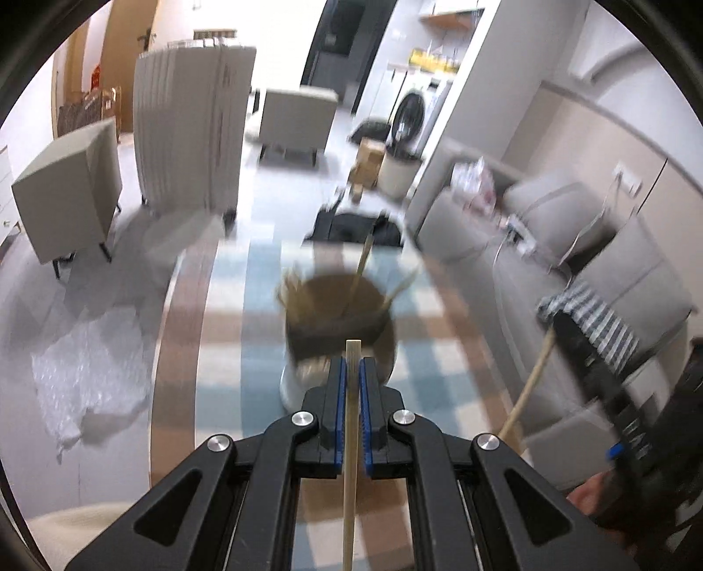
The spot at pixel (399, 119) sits 1748 mm from the camera.
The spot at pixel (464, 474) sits 63 mm from the camera.
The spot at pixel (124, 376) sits 525 mm from the camera.
